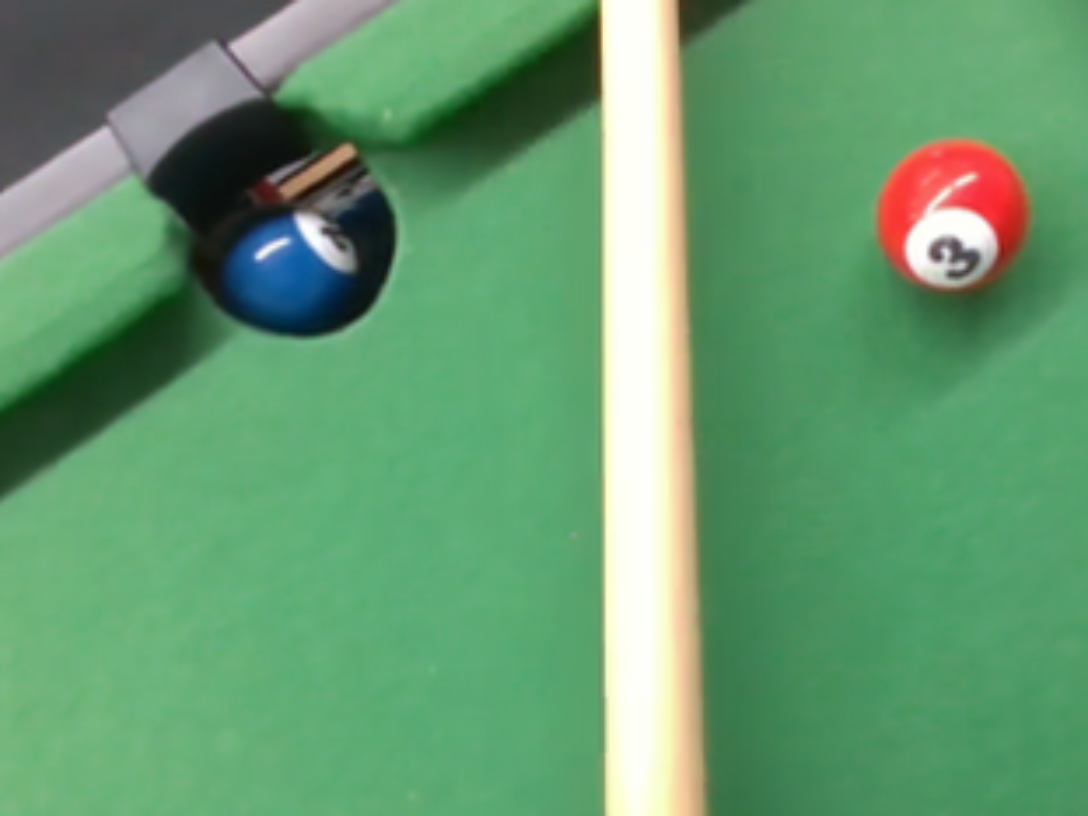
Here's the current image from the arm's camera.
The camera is 28cm above the table.
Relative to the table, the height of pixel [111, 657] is 0cm.
